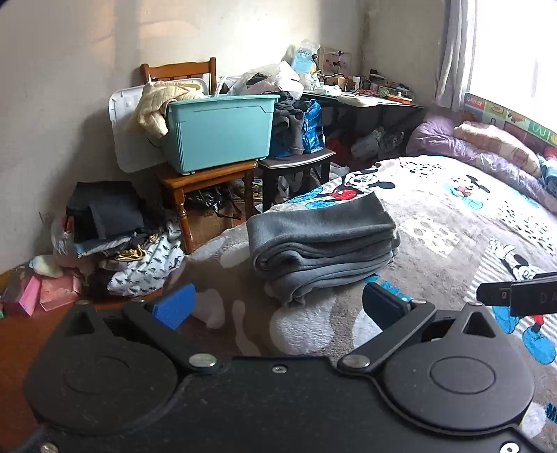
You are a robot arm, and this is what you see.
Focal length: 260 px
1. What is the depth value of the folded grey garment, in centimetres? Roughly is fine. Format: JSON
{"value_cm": 36}
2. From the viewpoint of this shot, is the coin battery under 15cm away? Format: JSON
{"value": null}
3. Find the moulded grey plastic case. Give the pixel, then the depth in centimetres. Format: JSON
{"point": null, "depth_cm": null}
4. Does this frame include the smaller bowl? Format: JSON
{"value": false}
